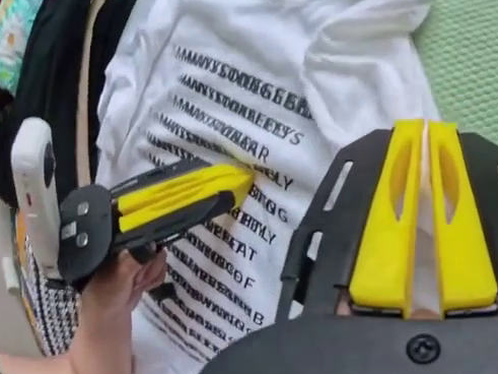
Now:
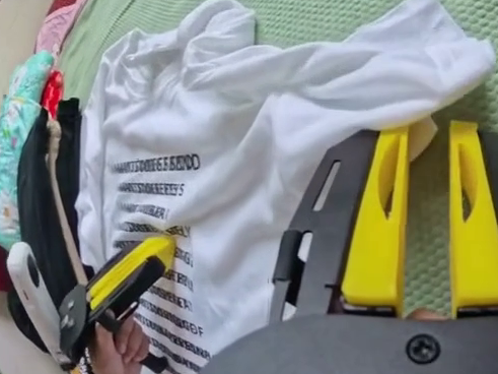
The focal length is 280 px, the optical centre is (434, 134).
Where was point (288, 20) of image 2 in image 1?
out of view
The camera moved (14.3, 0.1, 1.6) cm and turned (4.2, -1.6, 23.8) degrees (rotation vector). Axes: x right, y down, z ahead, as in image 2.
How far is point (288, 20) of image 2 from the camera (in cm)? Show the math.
Match in image 1: out of view, so can't triangulate
Estimated depth ≈ 20.1 cm
